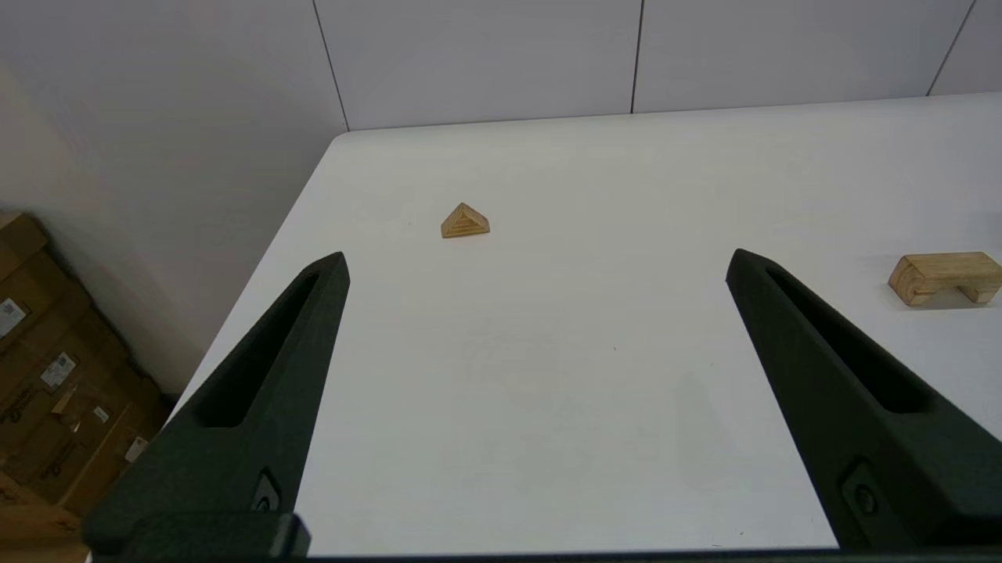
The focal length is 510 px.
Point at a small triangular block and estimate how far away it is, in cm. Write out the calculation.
Pixel: (466, 221)
Edges: (442, 222), (484, 216)
Apparent size = sqrt((484 - 442)^2 + (222 - 216)^2) = 42 px
Actual size ≈ 4.3 cm
Distance = focal length * actual size / apparent size = 510 * 4.3 / 42 = 52.2 cm
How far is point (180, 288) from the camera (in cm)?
92.3
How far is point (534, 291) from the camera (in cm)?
43.5
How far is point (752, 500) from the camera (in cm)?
28.8
